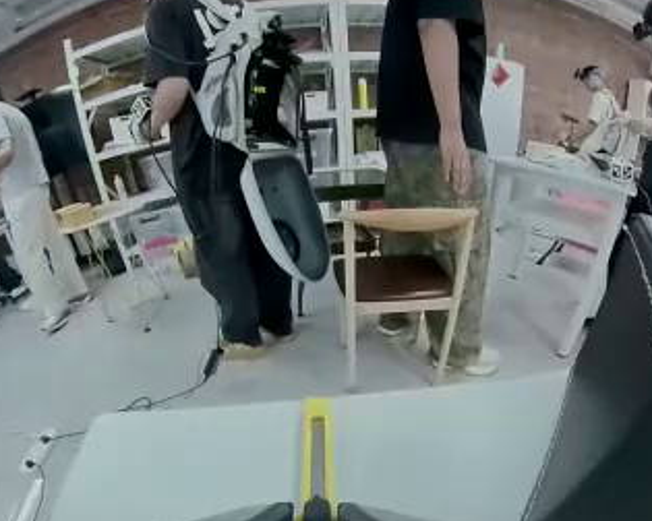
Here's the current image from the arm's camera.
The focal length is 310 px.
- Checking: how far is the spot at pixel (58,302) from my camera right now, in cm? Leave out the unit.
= 186.1
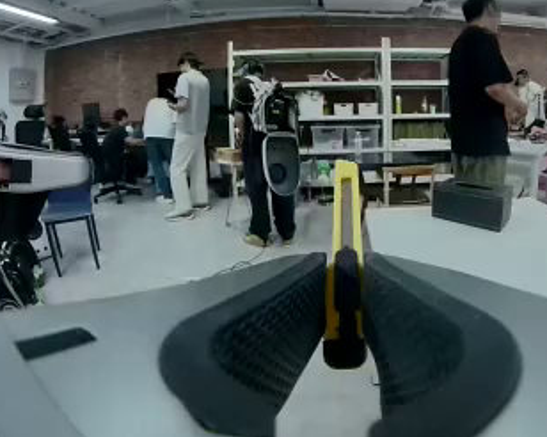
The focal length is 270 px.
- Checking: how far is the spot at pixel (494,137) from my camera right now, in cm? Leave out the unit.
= 101.4
